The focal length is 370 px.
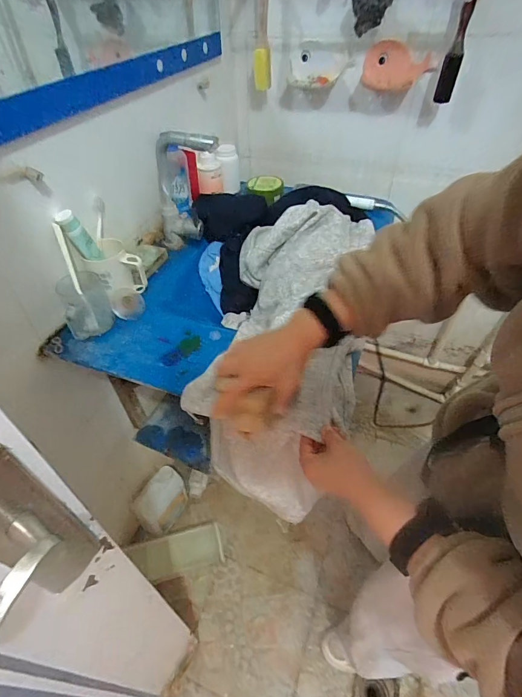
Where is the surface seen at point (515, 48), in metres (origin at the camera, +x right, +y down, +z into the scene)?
(0.550, -0.649, 0.827)

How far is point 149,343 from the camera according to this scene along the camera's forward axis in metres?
0.641

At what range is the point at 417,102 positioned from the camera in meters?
0.916

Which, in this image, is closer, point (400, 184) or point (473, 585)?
point (473, 585)

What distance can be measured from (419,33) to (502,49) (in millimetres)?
180

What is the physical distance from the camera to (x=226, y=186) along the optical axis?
0.981 metres

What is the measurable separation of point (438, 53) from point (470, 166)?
302 mm

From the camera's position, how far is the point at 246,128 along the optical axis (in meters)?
1.015

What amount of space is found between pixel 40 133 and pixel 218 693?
1.251 m

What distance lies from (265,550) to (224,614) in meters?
0.201

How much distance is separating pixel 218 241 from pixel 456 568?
764 mm

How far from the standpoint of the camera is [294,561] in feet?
3.702

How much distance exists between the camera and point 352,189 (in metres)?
1.079

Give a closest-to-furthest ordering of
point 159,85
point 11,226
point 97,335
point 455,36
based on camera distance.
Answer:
point 11,226
point 97,335
point 159,85
point 455,36

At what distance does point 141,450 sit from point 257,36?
44.13 inches

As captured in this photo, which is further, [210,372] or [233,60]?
[233,60]

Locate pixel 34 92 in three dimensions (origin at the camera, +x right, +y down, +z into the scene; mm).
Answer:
(-312, -350, 492)

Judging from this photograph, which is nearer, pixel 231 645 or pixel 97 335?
pixel 97 335

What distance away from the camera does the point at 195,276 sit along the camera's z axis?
84.2cm

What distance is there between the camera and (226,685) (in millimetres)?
926

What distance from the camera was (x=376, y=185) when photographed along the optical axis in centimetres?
105.6

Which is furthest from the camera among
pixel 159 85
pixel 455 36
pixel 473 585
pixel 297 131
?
pixel 297 131

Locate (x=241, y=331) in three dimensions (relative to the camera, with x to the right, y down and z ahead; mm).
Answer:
(-35, -30, 648)
